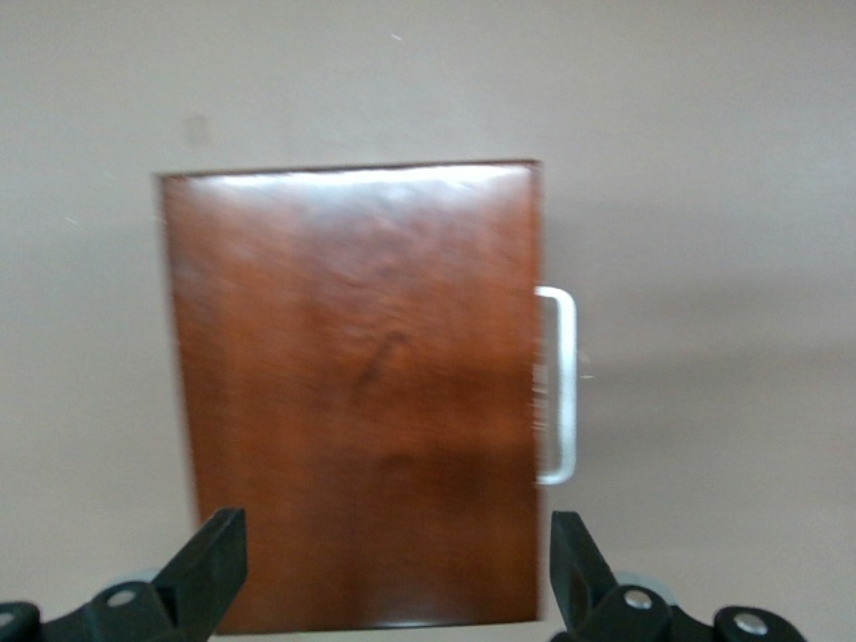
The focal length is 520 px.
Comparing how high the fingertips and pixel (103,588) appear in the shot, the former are higher.
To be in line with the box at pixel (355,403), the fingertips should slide 2 inches to the left.
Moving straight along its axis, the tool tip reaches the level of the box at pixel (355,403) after 8 inches.
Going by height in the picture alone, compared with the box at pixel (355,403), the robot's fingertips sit lower.
